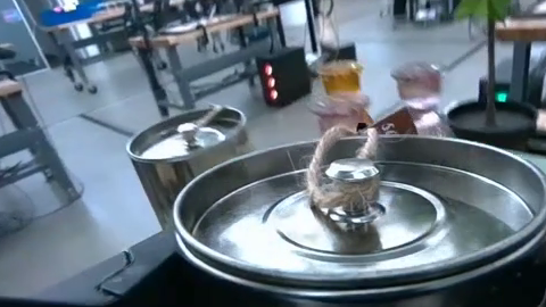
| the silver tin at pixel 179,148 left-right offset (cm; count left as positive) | 11 |
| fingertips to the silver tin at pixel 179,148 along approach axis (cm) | 14 |
